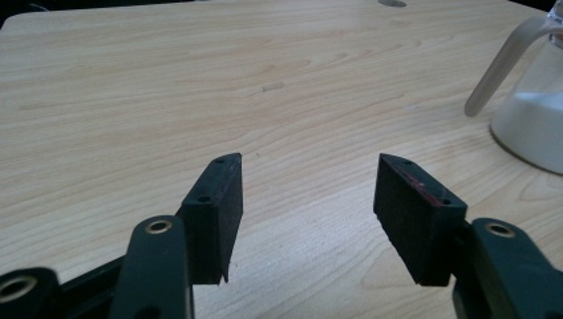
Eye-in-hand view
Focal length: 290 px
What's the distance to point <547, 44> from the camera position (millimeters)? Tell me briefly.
The camera sees point <547, 44> at a depth of 188 mm.
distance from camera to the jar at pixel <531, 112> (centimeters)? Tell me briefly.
The distance between the lens and the jar at pixel <531, 112> is 19.8 cm.
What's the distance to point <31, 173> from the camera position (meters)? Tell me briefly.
Point <31, 173> is at a depth of 0.177 m.
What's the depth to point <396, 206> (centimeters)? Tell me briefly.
Looking through the camera, point <396, 206> is about 8.8 cm away.
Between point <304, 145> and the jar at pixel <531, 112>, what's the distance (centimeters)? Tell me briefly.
Point <304, 145> and the jar at pixel <531, 112> sit about 15.9 cm from each other.
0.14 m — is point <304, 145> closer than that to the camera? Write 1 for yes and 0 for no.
0
